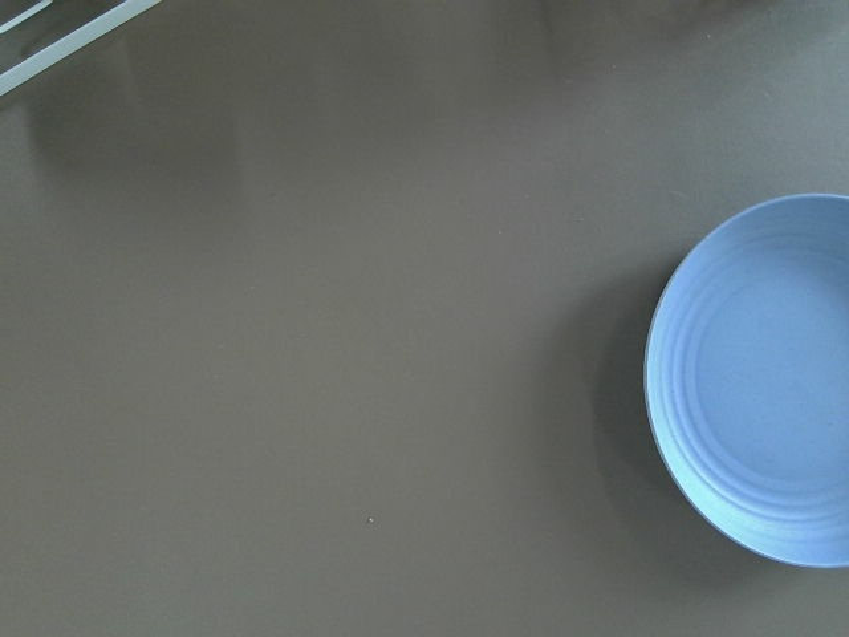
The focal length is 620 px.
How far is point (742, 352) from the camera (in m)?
0.392
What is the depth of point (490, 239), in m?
0.389
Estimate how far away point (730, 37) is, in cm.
40.7
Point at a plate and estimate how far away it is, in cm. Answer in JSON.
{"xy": [763, 386], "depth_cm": 39.1}
